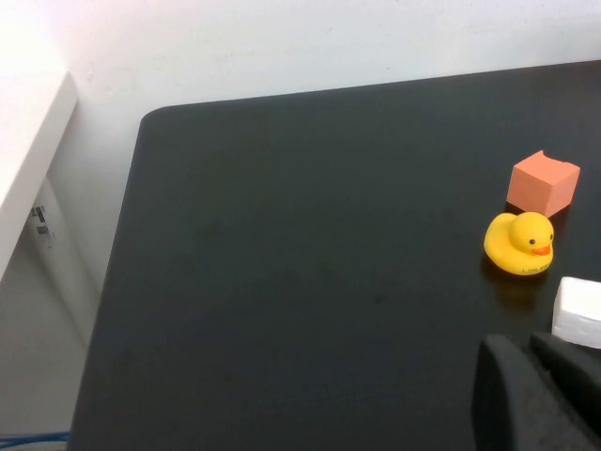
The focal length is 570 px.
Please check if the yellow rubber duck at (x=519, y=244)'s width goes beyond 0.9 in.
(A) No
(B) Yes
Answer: B
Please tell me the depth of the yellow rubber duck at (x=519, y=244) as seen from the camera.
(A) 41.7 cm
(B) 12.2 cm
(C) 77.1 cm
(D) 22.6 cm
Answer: A
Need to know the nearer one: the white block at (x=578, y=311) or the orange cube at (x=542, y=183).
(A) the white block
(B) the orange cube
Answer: A
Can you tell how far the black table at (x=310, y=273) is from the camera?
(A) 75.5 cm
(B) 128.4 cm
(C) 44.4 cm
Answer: C
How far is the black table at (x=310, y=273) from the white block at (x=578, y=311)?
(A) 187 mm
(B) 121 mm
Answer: A
